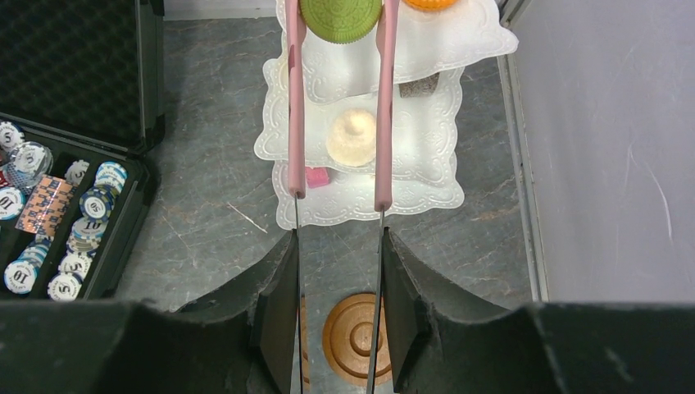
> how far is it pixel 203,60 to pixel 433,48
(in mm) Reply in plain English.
About 409 millimeters.
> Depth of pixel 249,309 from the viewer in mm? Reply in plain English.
Pixel 249,309 sits about 70 millimeters away.
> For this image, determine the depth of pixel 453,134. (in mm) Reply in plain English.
352 millimeters from the camera.
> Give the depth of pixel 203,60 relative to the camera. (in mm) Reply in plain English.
Around 527 millimeters.
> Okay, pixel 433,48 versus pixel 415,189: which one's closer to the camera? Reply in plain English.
Pixel 433,48, by the look of it.
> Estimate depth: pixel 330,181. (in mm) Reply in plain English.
About 481 millimeters from the camera.
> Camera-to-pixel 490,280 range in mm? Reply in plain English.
Around 464 millimeters.
